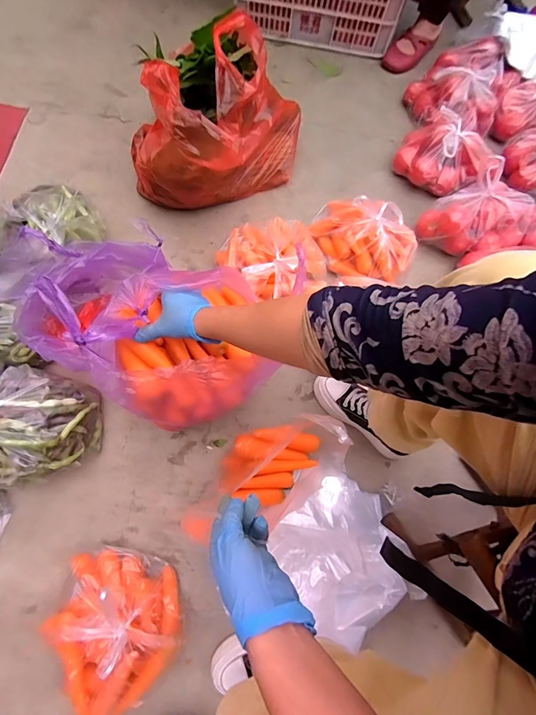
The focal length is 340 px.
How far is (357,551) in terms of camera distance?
662 mm

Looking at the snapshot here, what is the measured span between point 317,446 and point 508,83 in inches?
44.76

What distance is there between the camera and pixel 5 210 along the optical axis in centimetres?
71.3

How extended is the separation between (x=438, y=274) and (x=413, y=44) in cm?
71.9

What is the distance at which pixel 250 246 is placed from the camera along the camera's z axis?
835 mm

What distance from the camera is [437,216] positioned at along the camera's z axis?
2.895ft

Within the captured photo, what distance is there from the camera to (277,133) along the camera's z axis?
36.74 inches

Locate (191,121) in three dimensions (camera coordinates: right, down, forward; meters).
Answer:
(-0.151, -0.453, 0.663)

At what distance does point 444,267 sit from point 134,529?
3.225 ft

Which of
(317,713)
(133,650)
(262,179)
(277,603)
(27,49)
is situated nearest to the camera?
(317,713)

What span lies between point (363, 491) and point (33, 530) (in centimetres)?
71.4

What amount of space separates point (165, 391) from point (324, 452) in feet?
1.146

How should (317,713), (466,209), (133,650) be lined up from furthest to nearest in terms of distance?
(466,209) > (133,650) > (317,713)

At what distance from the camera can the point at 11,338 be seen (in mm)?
681

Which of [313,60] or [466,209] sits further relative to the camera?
[313,60]

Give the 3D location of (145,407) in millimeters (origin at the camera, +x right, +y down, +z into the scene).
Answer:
(-182, 74, 496)

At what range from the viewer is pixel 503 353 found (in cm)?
21.5

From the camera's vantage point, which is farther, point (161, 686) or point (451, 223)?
point (451, 223)

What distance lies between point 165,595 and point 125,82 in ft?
4.467

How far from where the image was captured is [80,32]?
1.088 metres

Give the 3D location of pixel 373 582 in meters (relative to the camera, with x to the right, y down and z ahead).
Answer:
(0.200, 0.434, 0.668)

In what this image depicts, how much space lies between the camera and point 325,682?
24.3cm

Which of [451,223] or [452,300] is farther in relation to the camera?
[451,223]
